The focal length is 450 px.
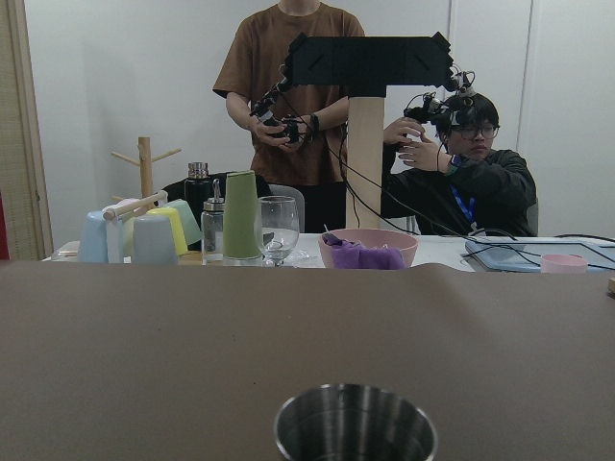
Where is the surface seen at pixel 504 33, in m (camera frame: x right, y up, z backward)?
(1.046, 1.069, -2.381)

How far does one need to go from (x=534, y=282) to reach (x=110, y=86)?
2.483 metres

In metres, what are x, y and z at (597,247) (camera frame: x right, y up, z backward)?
(0.710, -0.035, -1.095)

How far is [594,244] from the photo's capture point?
111.5 centimetres

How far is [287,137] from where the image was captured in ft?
4.967

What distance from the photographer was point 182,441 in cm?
29.8

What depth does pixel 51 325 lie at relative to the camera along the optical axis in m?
0.469

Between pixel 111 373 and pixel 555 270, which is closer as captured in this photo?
pixel 111 373

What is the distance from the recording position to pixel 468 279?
2.044 feet

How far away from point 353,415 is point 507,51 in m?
2.603

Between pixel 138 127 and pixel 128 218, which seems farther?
pixel 138 127

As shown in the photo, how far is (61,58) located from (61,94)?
0.634 feet

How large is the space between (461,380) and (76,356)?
13.39 inches

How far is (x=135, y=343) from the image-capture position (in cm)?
43.1

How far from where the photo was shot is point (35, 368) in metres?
0.385

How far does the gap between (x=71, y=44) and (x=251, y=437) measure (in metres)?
2.709

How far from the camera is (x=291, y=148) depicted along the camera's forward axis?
4.999 feet

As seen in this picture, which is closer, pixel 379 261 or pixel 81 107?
pixel 379 261

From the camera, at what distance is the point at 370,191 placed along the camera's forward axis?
123.4 centimetres

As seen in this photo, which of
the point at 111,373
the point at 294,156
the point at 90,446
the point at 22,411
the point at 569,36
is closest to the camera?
the point at 90,446

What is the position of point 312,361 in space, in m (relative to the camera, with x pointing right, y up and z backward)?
(0.004, -0.115, -0.400)

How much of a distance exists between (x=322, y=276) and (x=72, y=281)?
0.337 m

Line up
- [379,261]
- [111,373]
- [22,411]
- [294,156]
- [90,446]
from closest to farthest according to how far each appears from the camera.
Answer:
[90,446]
[22,411]
[111,373]
[379,261]
[294,156]
